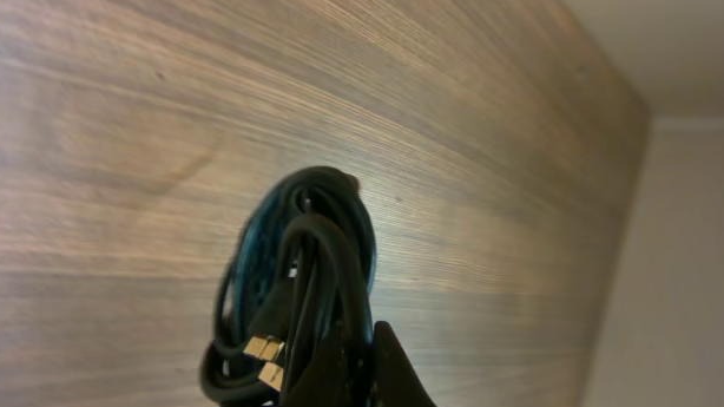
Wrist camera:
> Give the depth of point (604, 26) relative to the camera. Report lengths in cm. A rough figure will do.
52 centimetres.
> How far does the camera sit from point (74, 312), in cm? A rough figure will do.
22 centimetres.
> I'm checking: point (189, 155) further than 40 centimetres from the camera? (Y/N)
N.
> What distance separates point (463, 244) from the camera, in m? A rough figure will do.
0.44 metres.
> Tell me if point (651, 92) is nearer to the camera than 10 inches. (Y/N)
N.
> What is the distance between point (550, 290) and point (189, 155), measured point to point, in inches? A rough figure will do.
22 inches.
